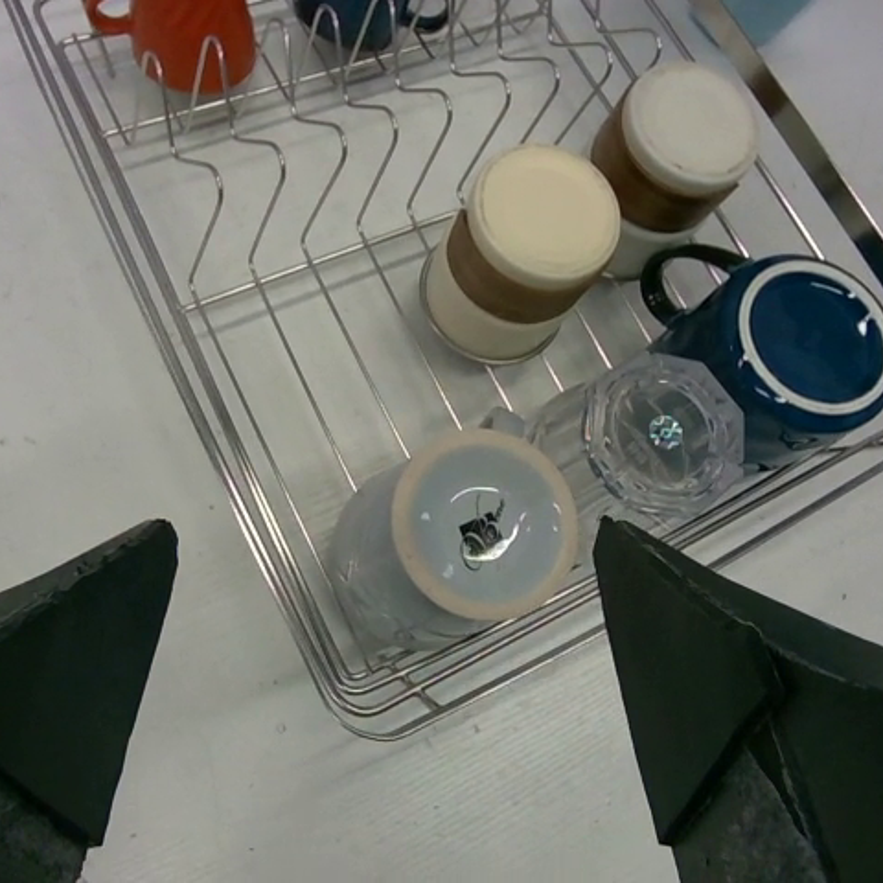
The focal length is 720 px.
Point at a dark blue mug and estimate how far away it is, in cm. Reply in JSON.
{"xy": [797, 339], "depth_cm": 29.7}
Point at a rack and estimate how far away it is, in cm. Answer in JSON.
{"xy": [273, 212], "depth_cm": 39.3}
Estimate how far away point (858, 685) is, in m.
0.064
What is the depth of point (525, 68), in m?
0.452
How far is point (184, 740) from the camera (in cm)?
31.8
